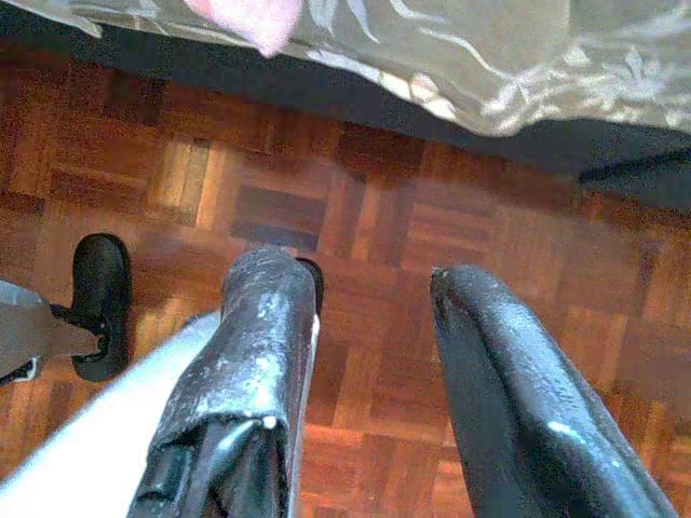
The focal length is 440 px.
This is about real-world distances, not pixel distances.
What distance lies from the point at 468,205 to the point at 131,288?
53.4cm

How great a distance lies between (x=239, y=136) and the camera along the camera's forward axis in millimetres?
645

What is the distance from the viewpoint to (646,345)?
2.418 ft

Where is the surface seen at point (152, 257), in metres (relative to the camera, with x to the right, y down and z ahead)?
(-0.283, 0.004, 0.648)

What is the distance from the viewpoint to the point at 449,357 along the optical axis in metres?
0.091

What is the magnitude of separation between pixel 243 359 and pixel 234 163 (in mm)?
627

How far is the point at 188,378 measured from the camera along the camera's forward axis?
0.194 feet

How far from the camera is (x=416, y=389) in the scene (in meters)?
0.710

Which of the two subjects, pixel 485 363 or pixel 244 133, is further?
pixel 244 133

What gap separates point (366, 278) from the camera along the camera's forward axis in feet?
2.244

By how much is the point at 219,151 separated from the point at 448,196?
35.9 cm

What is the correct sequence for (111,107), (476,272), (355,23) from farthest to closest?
(111,107), (355,23), (476,272)

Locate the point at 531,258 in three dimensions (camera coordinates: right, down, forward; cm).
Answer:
(31.0, 0.6, 70.3)

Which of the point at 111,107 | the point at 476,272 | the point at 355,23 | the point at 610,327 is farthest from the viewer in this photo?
the point at 610,327

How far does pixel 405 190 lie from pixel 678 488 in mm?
733

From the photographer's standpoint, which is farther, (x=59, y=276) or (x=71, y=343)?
(x=59, y=276)

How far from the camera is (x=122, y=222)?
2.099 feet

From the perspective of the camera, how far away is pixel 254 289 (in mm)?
75

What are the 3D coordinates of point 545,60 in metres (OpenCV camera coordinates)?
(0.155, -0.147, 0.325)

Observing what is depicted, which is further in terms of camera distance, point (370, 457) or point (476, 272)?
point (370, 457)

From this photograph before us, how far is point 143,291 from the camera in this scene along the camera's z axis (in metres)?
0.650

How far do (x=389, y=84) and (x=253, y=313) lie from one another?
36.1 centimetres

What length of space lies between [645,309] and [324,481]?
0.617 m
